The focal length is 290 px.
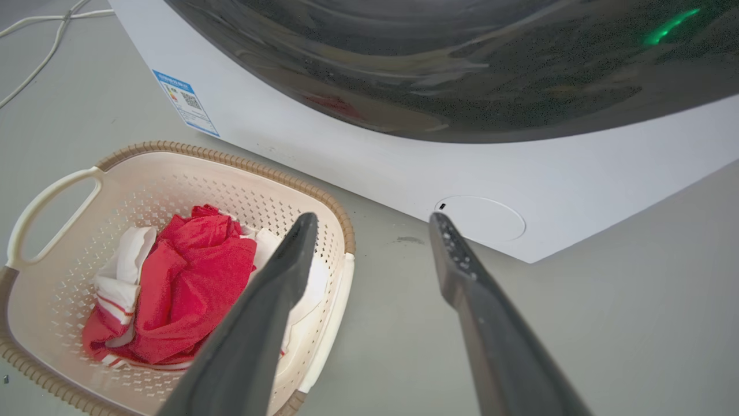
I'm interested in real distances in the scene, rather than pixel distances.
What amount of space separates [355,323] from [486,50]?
1.150 ft

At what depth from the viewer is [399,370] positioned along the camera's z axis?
0.37 meters

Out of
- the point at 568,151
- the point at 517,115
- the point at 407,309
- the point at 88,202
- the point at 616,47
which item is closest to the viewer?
the point at 616,47

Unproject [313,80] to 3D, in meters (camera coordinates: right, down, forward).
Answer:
(-0.044, -0.103, 0.238)

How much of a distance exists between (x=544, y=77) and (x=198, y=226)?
399 mm

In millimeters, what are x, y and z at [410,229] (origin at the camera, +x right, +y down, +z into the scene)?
(74, 42, 468)

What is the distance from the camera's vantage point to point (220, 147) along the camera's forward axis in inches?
20.23

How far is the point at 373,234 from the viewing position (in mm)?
461

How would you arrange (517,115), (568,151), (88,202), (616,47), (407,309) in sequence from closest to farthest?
(616,47)
(517,115)
(568,151)
(88,202)
(407,309)

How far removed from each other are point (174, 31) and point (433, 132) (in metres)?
0.32

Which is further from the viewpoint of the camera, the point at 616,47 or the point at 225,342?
the point at 616,47

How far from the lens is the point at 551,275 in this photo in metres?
0.45

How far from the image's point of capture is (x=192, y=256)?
342 millimetres

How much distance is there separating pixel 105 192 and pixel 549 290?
0.61 m

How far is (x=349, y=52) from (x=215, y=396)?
0.704ft

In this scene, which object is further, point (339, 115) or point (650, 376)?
point (650, 376)

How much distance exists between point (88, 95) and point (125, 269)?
0.49m

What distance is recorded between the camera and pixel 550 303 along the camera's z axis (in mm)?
425

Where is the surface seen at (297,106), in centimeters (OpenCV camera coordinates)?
(-8.0, -11.5, 33.6)

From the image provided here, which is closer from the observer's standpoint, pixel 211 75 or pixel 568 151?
pixel 568 151

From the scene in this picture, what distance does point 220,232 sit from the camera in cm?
38.2

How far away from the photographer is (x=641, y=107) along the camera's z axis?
143 millimetres

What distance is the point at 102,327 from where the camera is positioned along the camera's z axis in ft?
0.96
